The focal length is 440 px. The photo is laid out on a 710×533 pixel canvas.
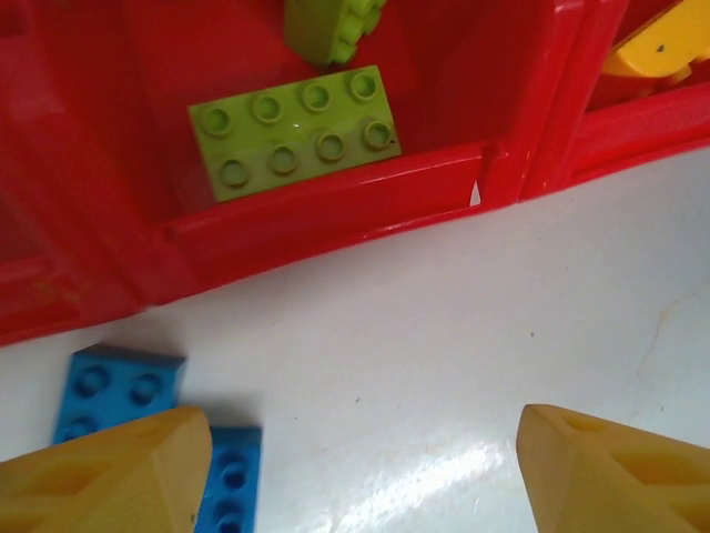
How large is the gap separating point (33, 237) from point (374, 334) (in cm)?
11.2

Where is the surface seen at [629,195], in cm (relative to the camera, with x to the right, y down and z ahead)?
(12.0, -3.1, 18.9)

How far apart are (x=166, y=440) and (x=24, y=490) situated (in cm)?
2.0

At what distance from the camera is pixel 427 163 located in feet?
0.408

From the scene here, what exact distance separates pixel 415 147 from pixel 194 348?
4.36 inches

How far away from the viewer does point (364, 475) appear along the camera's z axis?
0.168 meters

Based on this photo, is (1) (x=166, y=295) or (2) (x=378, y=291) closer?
(1) (x=166, y=295)

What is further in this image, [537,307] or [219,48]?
[537,307]

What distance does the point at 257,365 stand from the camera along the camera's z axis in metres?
0.161

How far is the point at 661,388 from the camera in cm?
19.2

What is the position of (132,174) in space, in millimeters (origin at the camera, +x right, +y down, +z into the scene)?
(-55, -22, 106)

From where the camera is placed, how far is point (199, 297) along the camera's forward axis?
0.516ft

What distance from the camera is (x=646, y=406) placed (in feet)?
0.624

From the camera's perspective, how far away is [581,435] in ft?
0.244

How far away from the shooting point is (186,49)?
153 millimetres

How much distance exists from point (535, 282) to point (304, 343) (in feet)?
0.321

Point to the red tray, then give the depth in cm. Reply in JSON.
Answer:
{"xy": [332, 210], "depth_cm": 12.5}

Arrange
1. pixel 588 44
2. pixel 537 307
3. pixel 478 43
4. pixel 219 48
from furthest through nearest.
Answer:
pixel 537 307, pixel 219 48, pixel 478 43, pixel 588 44
